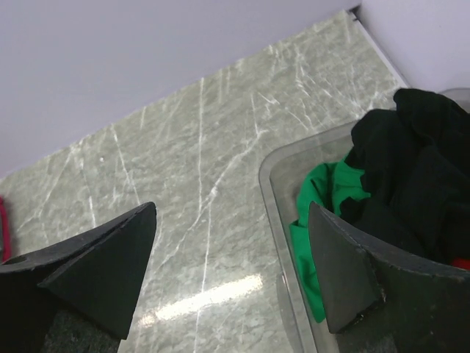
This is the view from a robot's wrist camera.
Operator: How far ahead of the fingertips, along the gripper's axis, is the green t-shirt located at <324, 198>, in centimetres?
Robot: That'd be 14.0 centimetres.
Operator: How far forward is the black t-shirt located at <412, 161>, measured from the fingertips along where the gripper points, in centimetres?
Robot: 10.9 centimetres forward.
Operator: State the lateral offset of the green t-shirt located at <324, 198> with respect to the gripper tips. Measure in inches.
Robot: About 4.5 inches to the right, I think.
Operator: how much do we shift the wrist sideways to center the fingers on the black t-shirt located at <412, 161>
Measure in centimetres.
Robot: Close to 17.2 centimetres to the right.
